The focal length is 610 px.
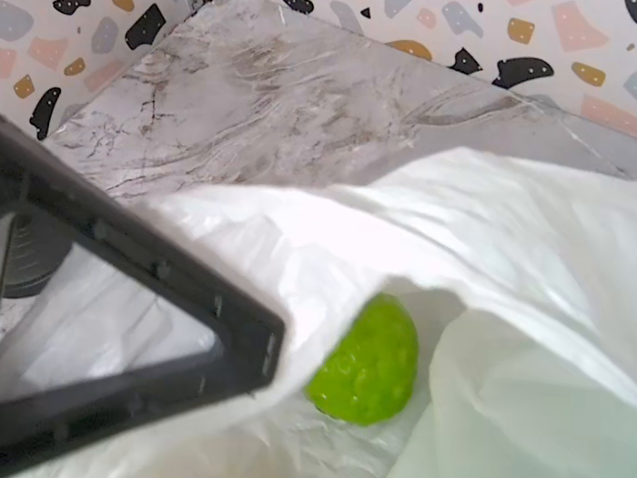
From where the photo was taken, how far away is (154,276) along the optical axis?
11.4 centimetres

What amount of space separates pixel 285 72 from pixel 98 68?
23.0cm

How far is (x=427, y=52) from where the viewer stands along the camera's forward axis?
60.5cm

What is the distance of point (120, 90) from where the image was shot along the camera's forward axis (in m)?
0.60

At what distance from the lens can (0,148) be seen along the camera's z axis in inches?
3.67

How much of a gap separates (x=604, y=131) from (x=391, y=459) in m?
0.30

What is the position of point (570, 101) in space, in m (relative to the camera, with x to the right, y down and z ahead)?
(0.201, -0.103, 0.543)

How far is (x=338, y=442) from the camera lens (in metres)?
0.38

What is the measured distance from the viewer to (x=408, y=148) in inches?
20.40

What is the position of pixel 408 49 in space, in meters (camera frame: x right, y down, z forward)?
(0.081, -0.168, 0.616)

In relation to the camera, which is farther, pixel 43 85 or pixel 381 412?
pixel 43 85

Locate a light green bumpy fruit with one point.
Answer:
[366, 361]

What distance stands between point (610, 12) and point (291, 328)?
0.44 meters

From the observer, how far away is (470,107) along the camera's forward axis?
1.768 feet

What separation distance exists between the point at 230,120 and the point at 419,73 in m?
0.17

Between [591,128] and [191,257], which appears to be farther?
[591,128]

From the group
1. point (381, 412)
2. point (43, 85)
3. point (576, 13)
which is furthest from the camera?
point (43, 85)

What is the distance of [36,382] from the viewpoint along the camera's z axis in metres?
0.11
